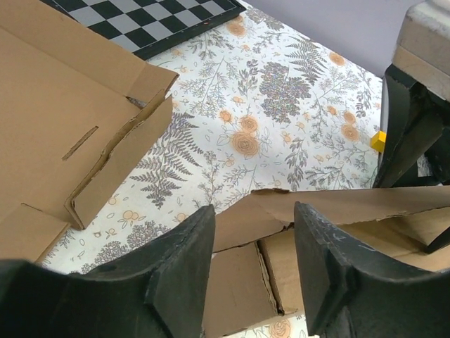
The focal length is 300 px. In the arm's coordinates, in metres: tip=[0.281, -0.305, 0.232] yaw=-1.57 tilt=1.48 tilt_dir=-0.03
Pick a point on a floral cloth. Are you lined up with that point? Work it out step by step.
Floral cloth: pixel (274, 126)
Going straight down, the gripper lands at: (185, 299)
Gap right in the image: about 0.108 m
Gap up in the image: about 0.276 m
Image right, in the arm's axes = (cos(yaw), sin(yaw)) = (cos(-1.57), sin(-1.57)) = (0.001, -1.000)
Image up, in the arm's axes = (-sin(yaw), cos(yaw)) = (1.000, 0.001)
Move = gap right * image right + gap up * image up = 0.108 * (0.001, -1.000) + 0.276 * (1.000, 0.001) = (0.276, -0.108) m
Goal = tip + move = (0.281, -0.305) + (0.276, -0.108) = (0.557, -0.413) m
Distance to move = sqrt(0.276^2 + (-0.108)^2) = 0.296 m
Lined up (within 0.02 m)? 0.296 >= 0.02, so no
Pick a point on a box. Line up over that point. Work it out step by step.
Box: pixel (56, 133)
Going straight down, the gripper lands at: (185, 299)
Gap right in the image: about -0.177 m
Gap up in the image: about 0.168 m
Image right, in the arm's axes = (cos(yaw), sin(yaw)) = (cos(-1.57), sin(-1.57)) = (0.001, -1.000)
Image up, in the arm's axes = (-sin(yaw), cos(yaw)) = (1.000, 0.001)
Move = gap right * image right + gap up * image up = -0.177 * (0.001, -1.000) + 0.168 * (1.000, 0.001) = (0.168, 0.177) m
Goal = tip + move = (0.281, -0.305) + (0.168, 0.177) = (0.449, -0.128) m
Distance to move = sqrt(0.168^2 + 0.177^2) = 0.244 m
Lined up to begin with (within 0.02 m)? 0.244 >= 0.02, so no
